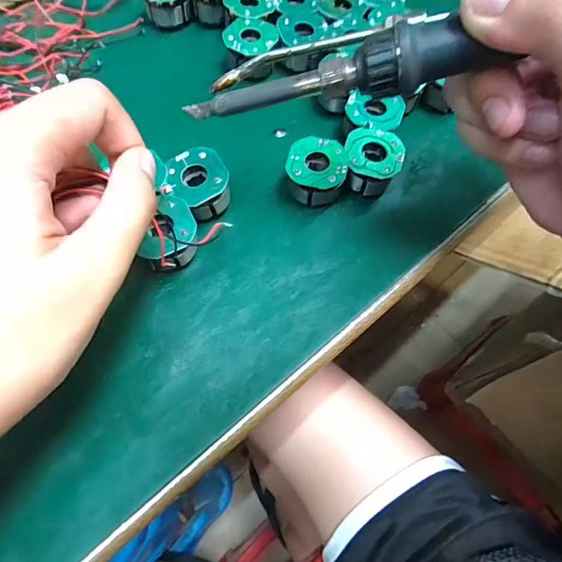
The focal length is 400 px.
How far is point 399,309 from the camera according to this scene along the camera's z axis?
1042 mm

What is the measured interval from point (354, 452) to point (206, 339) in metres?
0.25

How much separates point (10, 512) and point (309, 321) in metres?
0.14

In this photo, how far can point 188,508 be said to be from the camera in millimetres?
555

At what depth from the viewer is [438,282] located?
3.354ft

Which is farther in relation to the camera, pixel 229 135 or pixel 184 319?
pixel 229 135

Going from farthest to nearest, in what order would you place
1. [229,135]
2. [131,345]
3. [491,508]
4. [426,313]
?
[426,313] → [491,508] → [229,135] → [131,345]

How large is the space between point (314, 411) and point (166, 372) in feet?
0.77

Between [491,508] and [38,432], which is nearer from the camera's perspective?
[38,432]

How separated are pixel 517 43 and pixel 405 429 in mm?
342

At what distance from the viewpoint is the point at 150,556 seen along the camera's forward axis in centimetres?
50.5

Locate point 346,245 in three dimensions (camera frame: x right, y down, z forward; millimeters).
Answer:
(34, -18, 205)

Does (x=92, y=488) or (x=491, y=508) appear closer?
(x=92, y=488)

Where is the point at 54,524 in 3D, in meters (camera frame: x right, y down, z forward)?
(-0.085, 0.092, 0.151)

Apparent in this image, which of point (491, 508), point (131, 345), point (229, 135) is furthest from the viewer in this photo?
point (491, 508)

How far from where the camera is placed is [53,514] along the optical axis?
5.98 inches

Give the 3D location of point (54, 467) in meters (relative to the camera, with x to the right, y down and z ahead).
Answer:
(-0.089, 0.073, 0.158)

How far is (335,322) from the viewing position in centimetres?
18.4

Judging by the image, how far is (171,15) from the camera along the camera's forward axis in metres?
0.26

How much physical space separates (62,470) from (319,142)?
185 millimetres

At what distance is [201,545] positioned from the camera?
824mm

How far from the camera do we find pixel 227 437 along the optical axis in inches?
6.53
